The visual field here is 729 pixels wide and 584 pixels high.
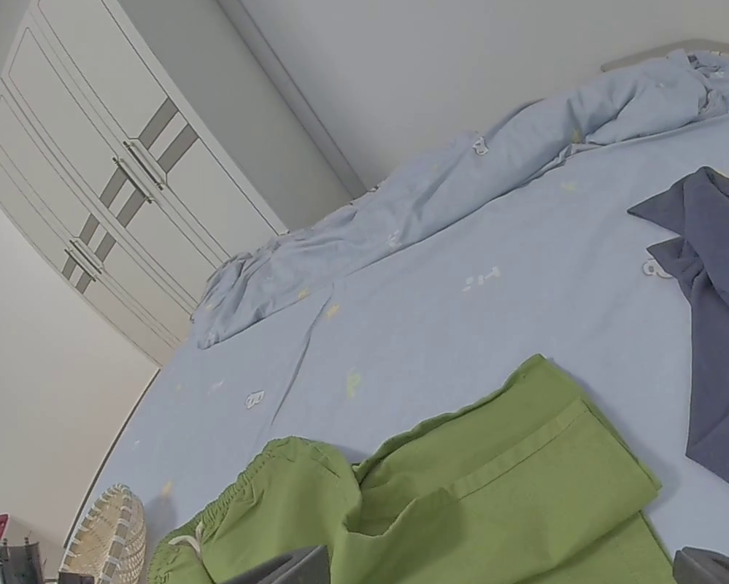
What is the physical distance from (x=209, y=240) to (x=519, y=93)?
4.386 feet

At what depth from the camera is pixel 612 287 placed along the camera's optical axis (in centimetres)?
30.6

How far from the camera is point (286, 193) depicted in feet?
4.957

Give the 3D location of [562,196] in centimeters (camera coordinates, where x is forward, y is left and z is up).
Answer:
(50.7, -27.9, 15.1)

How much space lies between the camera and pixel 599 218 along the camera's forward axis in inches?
15.99

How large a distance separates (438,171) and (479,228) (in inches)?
8.23

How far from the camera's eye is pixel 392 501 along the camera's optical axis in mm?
263

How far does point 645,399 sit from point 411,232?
0.522 meters

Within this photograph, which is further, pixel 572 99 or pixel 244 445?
pixel 572 99

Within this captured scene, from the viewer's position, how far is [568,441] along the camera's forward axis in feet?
0.677

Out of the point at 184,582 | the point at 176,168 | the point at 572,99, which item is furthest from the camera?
the point at 176,168

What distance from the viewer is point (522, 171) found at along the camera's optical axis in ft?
2.014

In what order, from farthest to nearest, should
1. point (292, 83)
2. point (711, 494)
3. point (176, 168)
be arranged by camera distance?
point (292, 83) → point (176, 168) → point (711, 494)

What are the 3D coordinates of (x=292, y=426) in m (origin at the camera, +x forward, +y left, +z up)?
(0.476, 0.098, -0.165)

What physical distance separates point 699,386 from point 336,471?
0.971 feet

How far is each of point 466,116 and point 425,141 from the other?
206 mm

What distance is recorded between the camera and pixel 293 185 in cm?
155.5

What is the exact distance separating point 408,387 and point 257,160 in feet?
4.193

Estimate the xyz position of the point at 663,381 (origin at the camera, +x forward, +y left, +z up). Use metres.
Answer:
(0.204, -0.206, -0.057)

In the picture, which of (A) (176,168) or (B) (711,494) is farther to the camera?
(A) (176,168)

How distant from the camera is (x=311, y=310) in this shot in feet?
2.432

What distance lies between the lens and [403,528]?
0.218 metres

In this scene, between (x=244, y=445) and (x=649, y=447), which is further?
(x=244, y=445)
